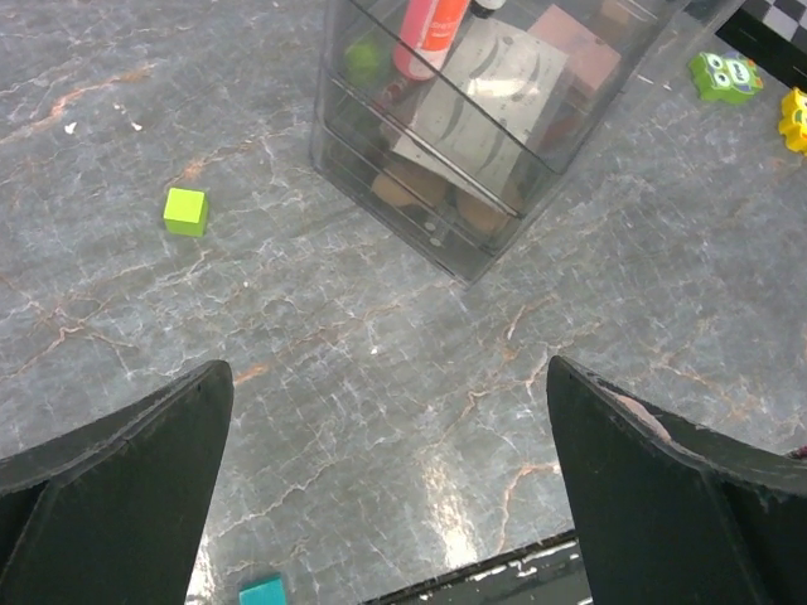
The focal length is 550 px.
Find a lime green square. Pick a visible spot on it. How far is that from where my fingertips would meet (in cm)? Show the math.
Where the fingertips would meet: pixel (387, 372), depth ≈ 14.9 cm
Lime green square: pixel (187, 202), depth ≈ 38.8 cm
Ahead = object depth - fingertip depth = 38.8 - 14.9 = 23.9 cm
Right of the fingertips ≈ -14.6 cm
Down from the fingertips ≈ -9.1 cm
Distance = sqrt(ahead^2 + right^2 + down^2) = sqrt(23.9^2 + (-14.6)^2 + (-9.1)^2) = 29.4 cm
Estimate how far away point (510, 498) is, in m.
0.39
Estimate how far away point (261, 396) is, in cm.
37.8
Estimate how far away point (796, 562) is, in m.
0.06
